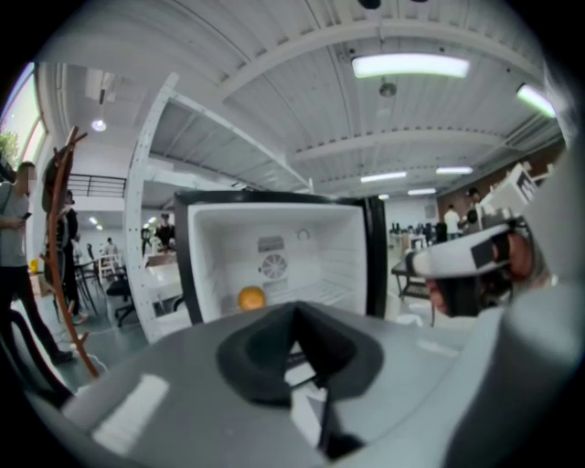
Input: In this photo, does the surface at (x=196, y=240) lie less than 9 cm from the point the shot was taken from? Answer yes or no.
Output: No
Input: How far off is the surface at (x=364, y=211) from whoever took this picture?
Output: About 33.6 cm
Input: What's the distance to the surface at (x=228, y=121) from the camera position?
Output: About 131.3 cm
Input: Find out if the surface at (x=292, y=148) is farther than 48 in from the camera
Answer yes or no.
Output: Yes
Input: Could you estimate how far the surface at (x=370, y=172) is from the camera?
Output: About 349.0 cm
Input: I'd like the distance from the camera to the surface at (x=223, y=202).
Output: About 19.5 cm
